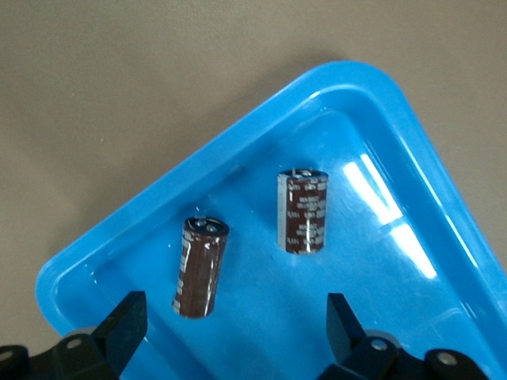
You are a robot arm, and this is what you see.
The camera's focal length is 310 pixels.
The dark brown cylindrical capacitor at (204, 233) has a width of 1.0 in.
